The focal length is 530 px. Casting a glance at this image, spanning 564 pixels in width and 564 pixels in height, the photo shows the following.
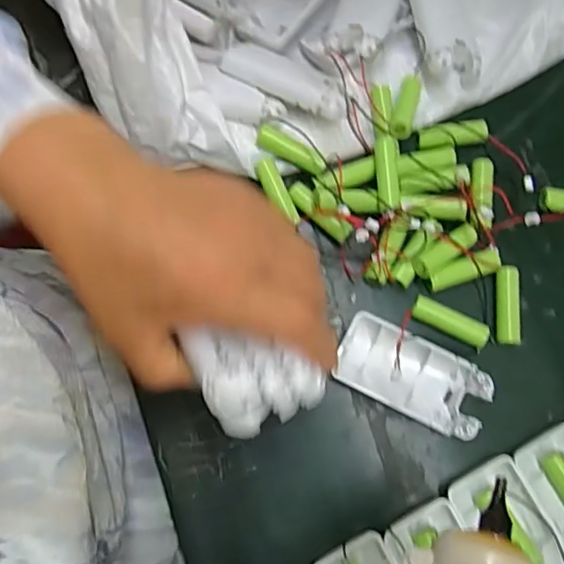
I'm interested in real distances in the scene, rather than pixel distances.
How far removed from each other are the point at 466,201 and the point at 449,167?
0.094 ft

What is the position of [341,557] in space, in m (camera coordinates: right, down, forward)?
(0.034, 0.156, 0.298)

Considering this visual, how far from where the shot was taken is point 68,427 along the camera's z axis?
23.6 centimetres

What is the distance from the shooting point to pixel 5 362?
224mm

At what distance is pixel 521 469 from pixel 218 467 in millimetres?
182

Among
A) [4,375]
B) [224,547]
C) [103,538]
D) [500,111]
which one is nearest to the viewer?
[4,375]

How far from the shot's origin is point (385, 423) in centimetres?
33.0

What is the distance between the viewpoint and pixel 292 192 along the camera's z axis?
1.164 ft

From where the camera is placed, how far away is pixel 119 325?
0.776ft

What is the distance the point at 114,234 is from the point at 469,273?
22.9 centimetres

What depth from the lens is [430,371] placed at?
0.327m

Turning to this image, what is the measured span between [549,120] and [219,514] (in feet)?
1.167

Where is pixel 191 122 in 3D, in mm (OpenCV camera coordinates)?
(-60, -107, 358)

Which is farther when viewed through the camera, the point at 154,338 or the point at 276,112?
the point at 276,112

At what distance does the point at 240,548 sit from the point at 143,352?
0.471 ft

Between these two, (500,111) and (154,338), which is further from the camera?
(500,111)

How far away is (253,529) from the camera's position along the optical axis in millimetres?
312

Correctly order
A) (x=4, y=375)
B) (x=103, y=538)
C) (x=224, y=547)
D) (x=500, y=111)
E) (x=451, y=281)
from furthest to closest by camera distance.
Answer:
(x=500, y=111)
(x=451, y=281)
(x=224, y=547)
(x=103, y=538)
(x=4, y=375)

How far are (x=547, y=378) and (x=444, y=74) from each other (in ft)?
0.708

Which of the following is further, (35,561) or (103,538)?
(103,538)

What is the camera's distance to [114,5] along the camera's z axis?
0.951 feet

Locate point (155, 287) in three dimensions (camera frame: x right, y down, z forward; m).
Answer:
(-0.053, 0.002, 0.225)

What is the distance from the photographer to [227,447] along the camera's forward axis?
32.8 cm
